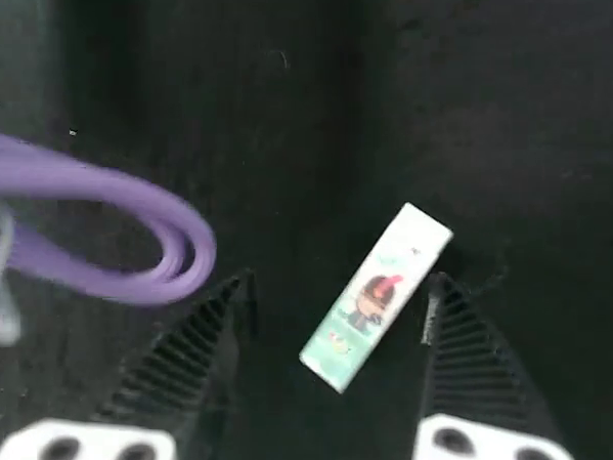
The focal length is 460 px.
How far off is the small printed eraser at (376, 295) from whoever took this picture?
Around 146 mm
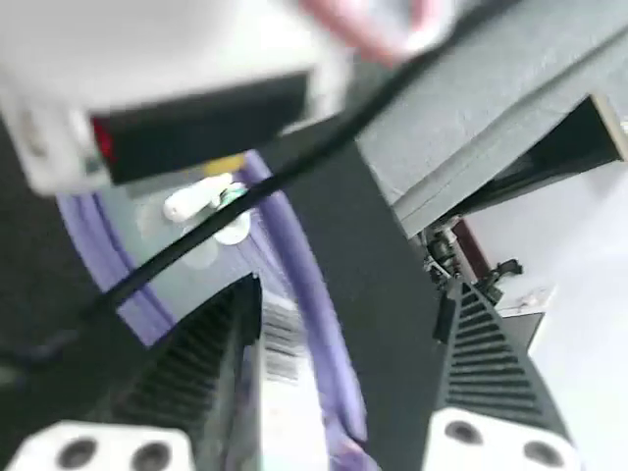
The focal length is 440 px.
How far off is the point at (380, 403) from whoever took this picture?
Around 342 mm
